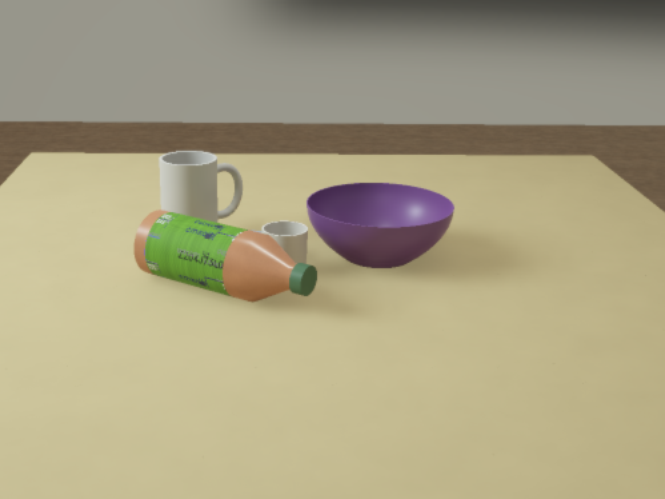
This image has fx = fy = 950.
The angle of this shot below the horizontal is 20°.
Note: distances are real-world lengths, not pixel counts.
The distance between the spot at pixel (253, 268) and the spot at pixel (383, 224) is 256 millimeters.
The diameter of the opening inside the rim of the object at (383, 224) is 159 millimeters.
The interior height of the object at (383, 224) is 56 millimeters.
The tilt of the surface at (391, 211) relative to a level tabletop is 55°.
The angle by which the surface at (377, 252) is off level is 53°.
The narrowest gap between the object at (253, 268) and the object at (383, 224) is 69 millimeters.
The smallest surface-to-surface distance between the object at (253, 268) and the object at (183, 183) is 45 millimeters.
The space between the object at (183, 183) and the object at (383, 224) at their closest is 95 millimeters.
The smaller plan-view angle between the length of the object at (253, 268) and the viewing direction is 59°.
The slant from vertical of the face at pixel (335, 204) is 25°.
